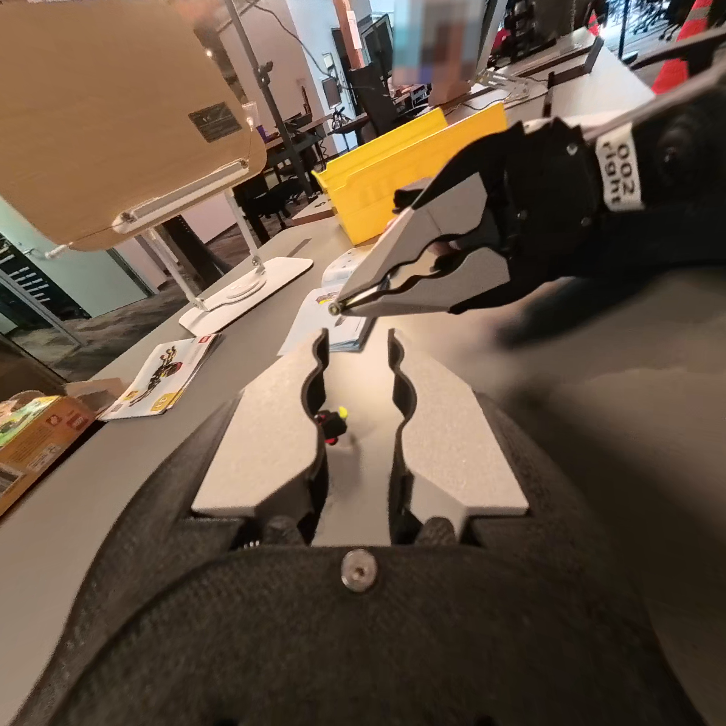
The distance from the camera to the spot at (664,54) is 93.5 centimetres.
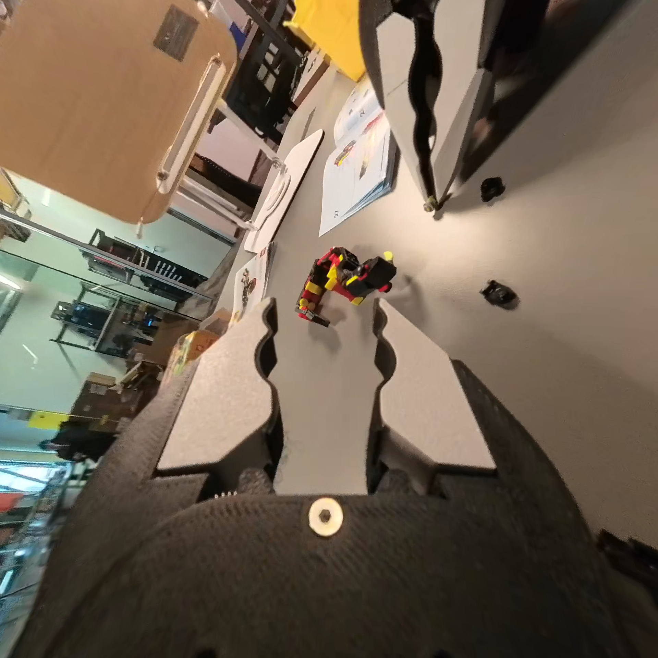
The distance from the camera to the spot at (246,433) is 6.9 centimetres.
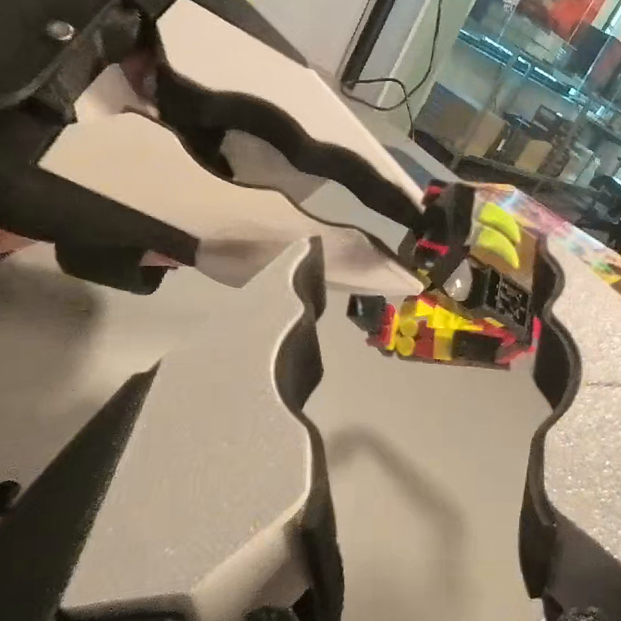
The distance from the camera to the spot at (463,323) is 20.0 centimetres.
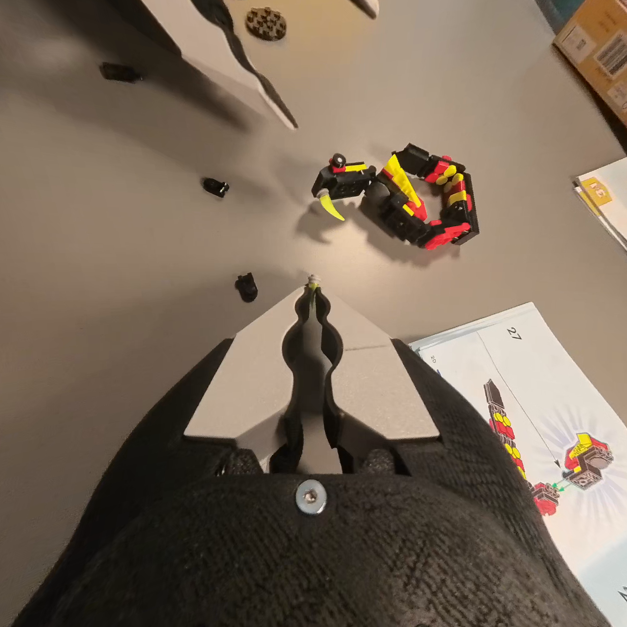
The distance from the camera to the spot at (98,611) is 3.8 centimetres.
